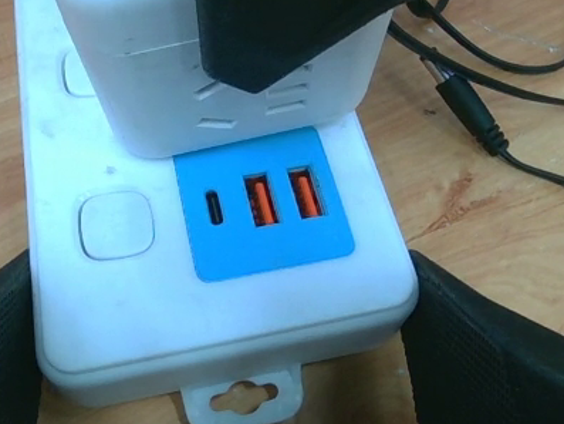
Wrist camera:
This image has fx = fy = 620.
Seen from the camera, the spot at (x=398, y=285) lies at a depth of 12.4 centimetres.
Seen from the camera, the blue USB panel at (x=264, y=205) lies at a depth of 12.8 centimetres.
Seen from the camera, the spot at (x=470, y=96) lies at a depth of 17.7 centimetres.
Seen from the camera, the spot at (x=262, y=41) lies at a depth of 8.8 centimetres.
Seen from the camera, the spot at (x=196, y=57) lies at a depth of 9.8 centimetres.
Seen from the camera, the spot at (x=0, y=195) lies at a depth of 15.8 centimetres.
